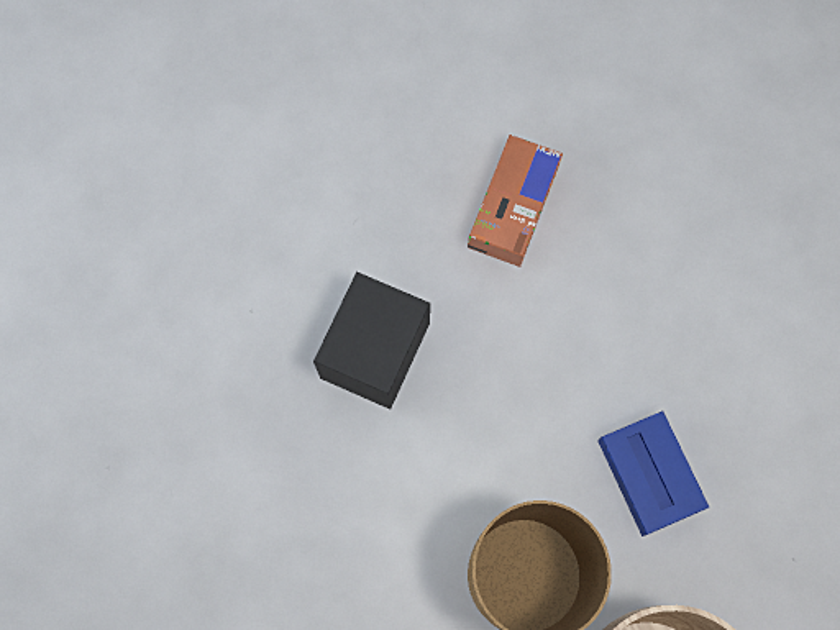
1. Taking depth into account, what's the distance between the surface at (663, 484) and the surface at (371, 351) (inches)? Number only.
7.4
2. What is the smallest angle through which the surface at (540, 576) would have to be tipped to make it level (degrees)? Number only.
0
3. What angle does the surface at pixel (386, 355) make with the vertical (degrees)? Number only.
90
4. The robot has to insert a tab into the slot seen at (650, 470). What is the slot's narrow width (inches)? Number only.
0.3
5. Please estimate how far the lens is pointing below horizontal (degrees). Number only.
75
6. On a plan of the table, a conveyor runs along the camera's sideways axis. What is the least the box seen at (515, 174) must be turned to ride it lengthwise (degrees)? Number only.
69
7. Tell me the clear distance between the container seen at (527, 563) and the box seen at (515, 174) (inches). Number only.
6.1
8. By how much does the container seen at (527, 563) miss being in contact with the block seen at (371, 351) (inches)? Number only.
3.6
